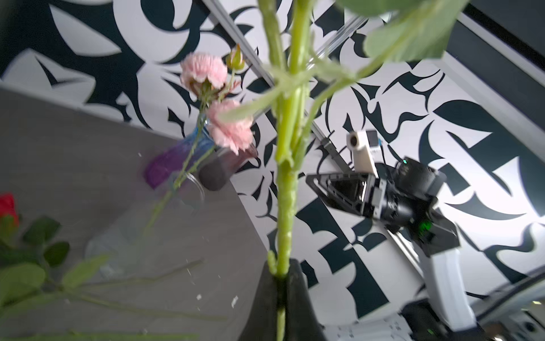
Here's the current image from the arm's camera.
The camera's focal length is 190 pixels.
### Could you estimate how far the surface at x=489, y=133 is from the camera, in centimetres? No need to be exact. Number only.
65

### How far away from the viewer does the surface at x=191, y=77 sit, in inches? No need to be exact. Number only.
12

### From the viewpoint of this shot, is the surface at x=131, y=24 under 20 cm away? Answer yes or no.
No

